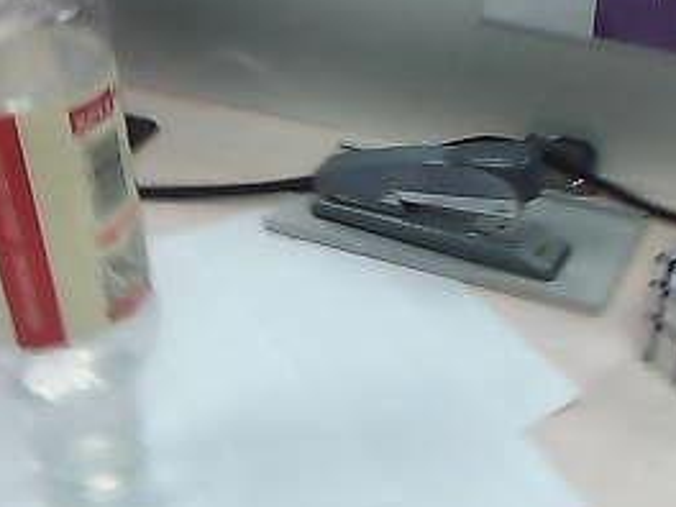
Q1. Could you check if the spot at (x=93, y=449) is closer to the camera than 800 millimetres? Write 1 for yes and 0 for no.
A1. 1

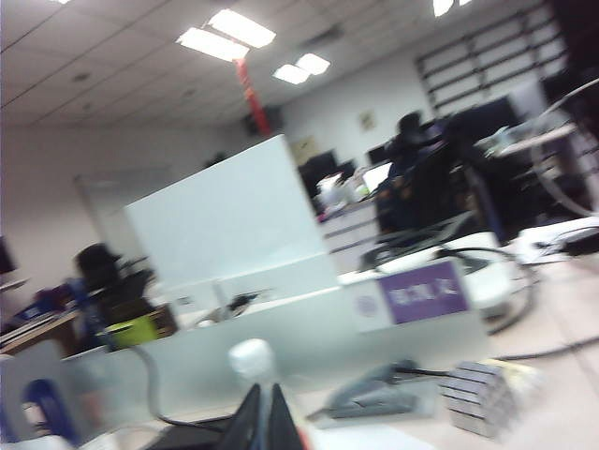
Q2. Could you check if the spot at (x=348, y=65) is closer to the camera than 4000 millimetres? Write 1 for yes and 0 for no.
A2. 0

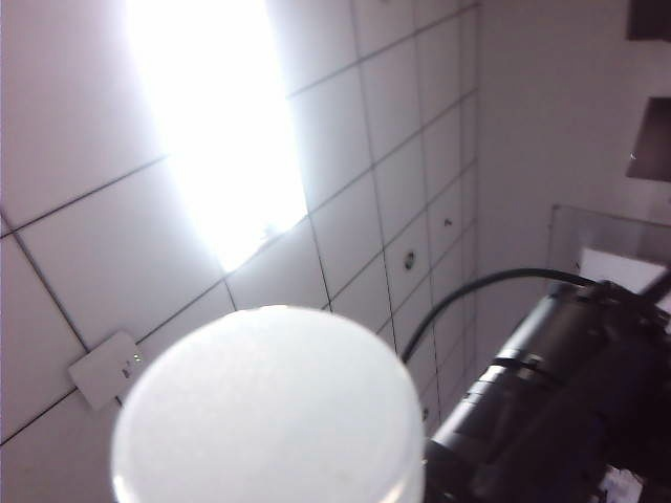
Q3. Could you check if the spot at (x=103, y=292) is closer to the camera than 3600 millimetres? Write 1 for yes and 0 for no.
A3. 1

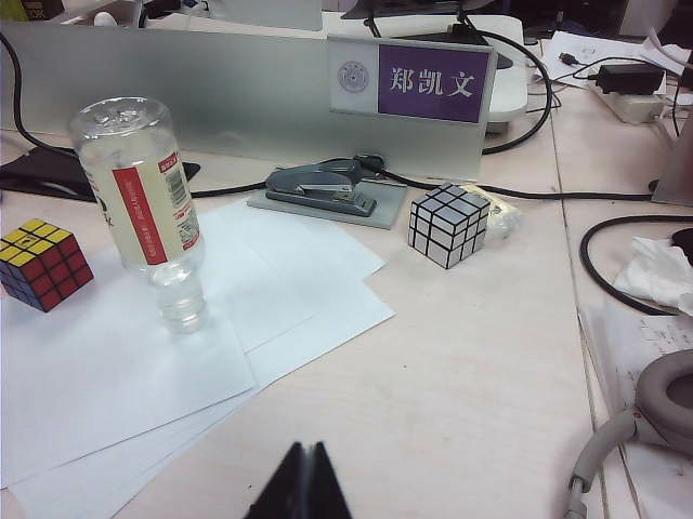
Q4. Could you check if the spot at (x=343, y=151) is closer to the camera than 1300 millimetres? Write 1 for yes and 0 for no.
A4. 1

